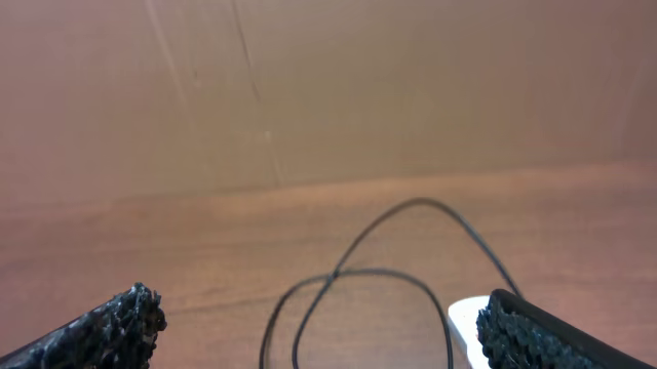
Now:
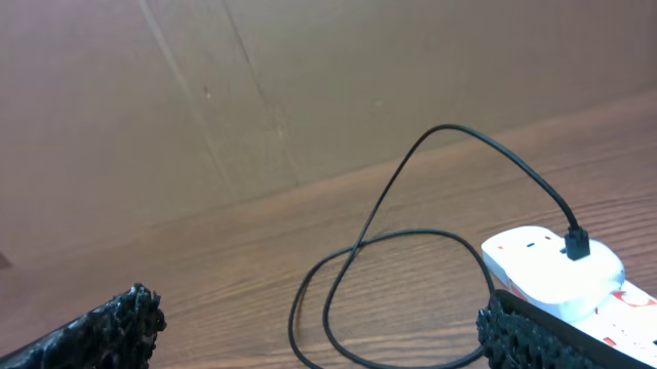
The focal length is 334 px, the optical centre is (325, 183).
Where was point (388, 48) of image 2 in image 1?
[392, 71]
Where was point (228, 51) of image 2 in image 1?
[226, 40]
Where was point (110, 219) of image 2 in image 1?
[73, 185]
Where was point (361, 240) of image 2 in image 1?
[337, 270]
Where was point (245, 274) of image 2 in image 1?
[218, 283]
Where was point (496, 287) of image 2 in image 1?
[454, 352]
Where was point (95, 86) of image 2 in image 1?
[70, 46]
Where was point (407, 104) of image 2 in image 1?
[399, 128]
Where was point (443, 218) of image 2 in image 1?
[416, 262]
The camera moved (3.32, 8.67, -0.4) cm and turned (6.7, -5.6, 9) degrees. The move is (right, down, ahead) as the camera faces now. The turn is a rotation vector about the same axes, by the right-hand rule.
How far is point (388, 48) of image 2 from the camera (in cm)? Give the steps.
Match in image 1: (392, 71)
Lens distortion: small
Corrected for the turn = (392, 71) rotated by (-6.7, 5.6, -9) degrees = (408, 100)
Shift in y = 100 − 48 = 52 px
Pixels from centre = 100 − 183 = -83 px
Depth = (focal length × move down − pixels from centre × move ahead) / shift = (334 × 8.67 − (-83) × (-0.4)) / 52 = (2895.78 − 33.2) / 52 = 2862.58 / 52 = 55.0 cm
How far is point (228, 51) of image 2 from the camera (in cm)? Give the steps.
Match in image 1: (226, 40)
Lens distortion: small
Corrected for the turn = (226, 40) rotated by (-6.7, 5.6, -9) degrees = (247, 100)
Shift in y = 100 − 51 = 49 px
Pixels from centre = 100 − 183 = -83 px
Depth = (focal length × move down − pixels from centre × move ahead) / shift = (334 × 8.67 − (-83) × (-0.4)) / 49 = (2895.78 − 33.2) / 49 = 2862.58 / 49 = 58.4 cm
